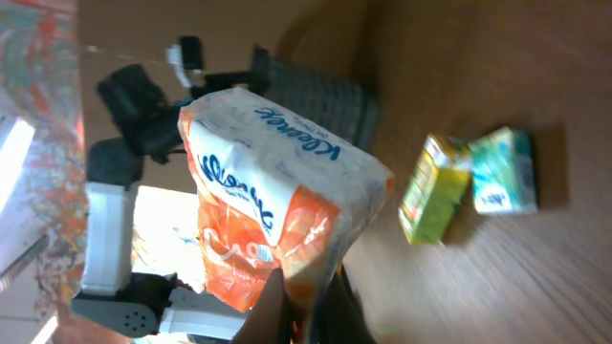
**Question:** Along the viewing direction, how far away is the spot at pixel [310, 213]? Answer in a sentence.
**Answer:** From where the picture was taken, the spot at pixel [310, 213] is about 7.4 centimeters away.

**Question:** Check: the spot at pixel [22, 44] nearer than 300 centimeters to camera?
**Answer:** Yep.

**Question:** Is the spot at pixel [447, 259] less than 20 centimeters from the camera?
**Answer:** Nope.

**Question:** Can you tell me which is farther away, the spot at pixel [27, 49] or the spot at pixel [463, 135]? Answer in a sentence.
**Answer:** Of the spot at pixel [27, 49] and the spot at pixel [463, 135], the more remote from the camera is the spot at pixel [27, 49].

**Question:** what is distance of the spot at pixel [428, 17] to the camera
Answer in a sentence.
**Answer:** The camera sees the spot at pixel [428, 17] at a depth of 51.3 centimeters.

**Question:** How far from the camera would you say the spot at pixel [33, 84] is? Answer in a sentence.
**Answer:** From where the picture was taken, the spot at pixel [33, 84] is about 181.0 centimeters away.

**Question:** How far off is the spot at pixel [310, 213] from the spot at pixel [428, 17]? Answer in a sentence.
**Answer:** The spot at pixel [428, 17] and the spot at pixel [310, 213] sit about 55.4 centimeters from each other.

**Question:** what's the real distance the spot at pixel [447, 259] to the spot at pixel [463, 135]
Answer in a sentence.
**Answer:** In the real scene, the spot at pixel [447, 259] and the spot at pixel [463, 135] are separated by 15.7 centimeters, point to point.

